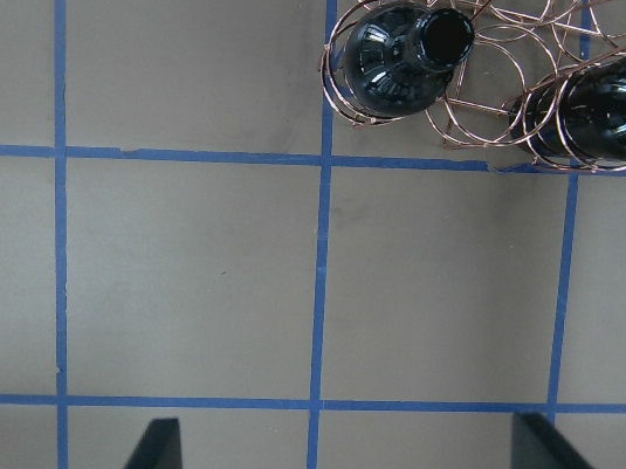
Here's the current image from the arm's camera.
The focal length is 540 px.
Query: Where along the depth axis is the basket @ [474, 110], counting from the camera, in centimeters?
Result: ~50.7 centimeters.
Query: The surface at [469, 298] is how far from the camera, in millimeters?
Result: ~530 millimeters.
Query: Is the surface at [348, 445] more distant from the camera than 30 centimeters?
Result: Yes.
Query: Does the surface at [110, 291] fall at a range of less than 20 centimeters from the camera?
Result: No.
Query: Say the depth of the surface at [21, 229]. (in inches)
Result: ~19.6 inches.
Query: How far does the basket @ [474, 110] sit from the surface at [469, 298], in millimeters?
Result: ~179 millimeters.
